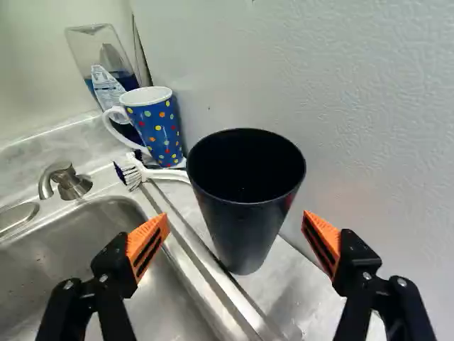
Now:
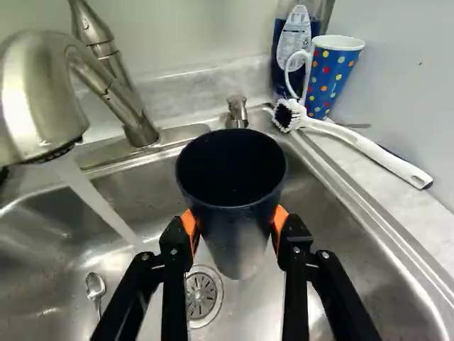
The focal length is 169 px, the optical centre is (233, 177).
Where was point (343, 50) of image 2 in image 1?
[144, 105]
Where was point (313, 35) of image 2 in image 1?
[127, 90]
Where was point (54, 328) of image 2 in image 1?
out of view
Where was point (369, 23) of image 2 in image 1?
[169, 74]
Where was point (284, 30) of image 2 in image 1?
[95, 88]
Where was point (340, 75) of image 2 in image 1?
[159, 126]
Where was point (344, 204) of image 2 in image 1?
[176, 265]
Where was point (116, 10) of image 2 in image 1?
out of view
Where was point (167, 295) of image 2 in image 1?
on the gripper
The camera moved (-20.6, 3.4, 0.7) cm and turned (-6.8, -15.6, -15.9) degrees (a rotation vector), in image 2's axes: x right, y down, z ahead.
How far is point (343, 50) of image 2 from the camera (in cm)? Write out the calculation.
Match in image 1: (144, 105)
Lens distortion: small
With the camera's turn undone = (144, 105) rotated by (6.8, 15.6, 15.9) degrees = (217, 72)
Shift in x = 217 - 343 = -126 px
Pixels from centre = 217 - 233 = -16 px
Depth = (focal length * move right - pixels from centre * move ahead) / shift = (169 * (-20.6) - (-16) * 0.7) / (-126) = (-3481.4 - (-11.2)) / (-126) = -3470.2 / (-126) = 27.5 cm
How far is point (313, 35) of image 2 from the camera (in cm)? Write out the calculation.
Match in image 1: (127, 90)
Lens distortion: small
With the camera's turn undone = (127, 90) rotated by (6.8, 15.6, 15.9) degrees = (205, 55)
Shift in x = 205 - 313 = -108 px
Pixels from centre = 205 - 233 = -28 px
Depth = (focal length * move right - pixels from centre * move ahead) / shift = (169 * (-20.6) - (-28) * 0.7) / (-108) = (-3481.4 - (-19.6)) / (-108) = -3461.8 / (-108) = 32.1 cm
